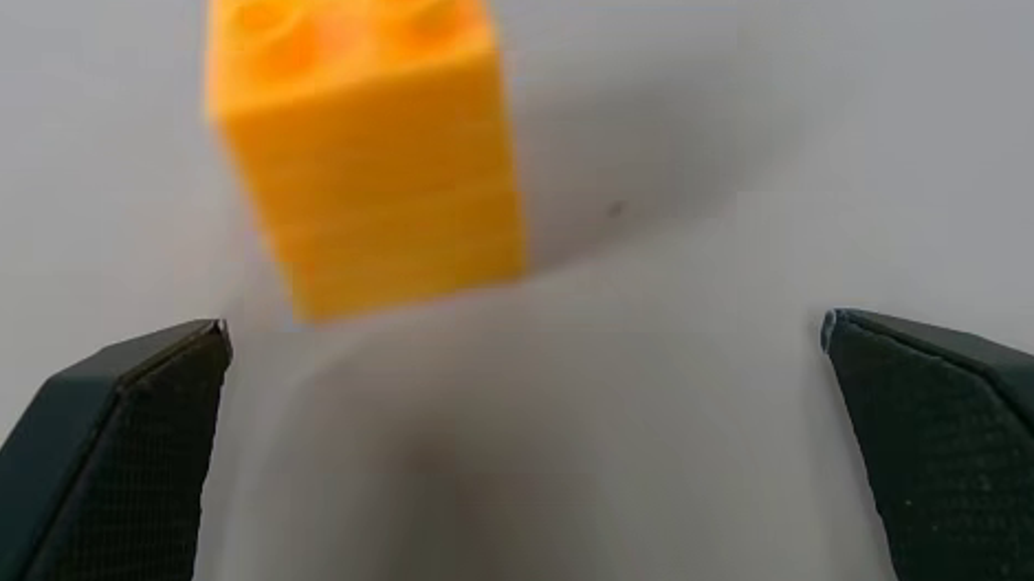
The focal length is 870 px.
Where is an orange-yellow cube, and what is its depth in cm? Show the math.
Pixel: (355, 89)
Edge pixels: (221, 134), (500, 73)
Apparent size = √((500 − 221)² + (134 − 73)²) = 286 px
Actual size ≈ 3.1 cm
Depth = focal length × actual size ÷ apparent size = 870 × 3.1 ÷ 286 = 9.4 cm
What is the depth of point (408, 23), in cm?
9.1
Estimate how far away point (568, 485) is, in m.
0.101
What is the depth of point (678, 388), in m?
0.107
